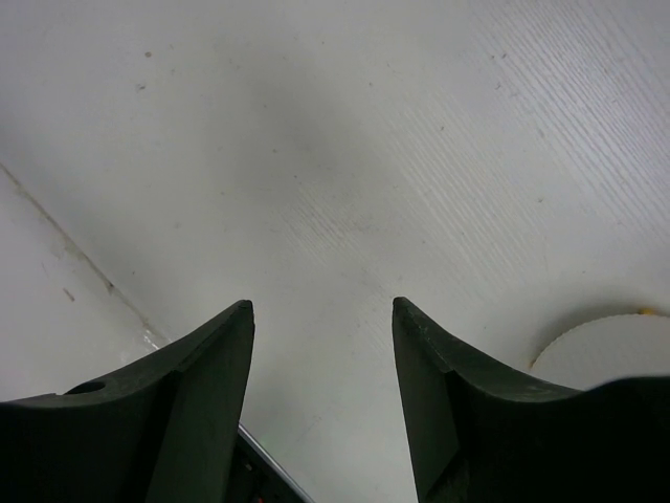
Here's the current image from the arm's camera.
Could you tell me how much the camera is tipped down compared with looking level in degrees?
About 64°
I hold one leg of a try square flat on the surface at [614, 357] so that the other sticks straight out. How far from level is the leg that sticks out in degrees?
About 3°
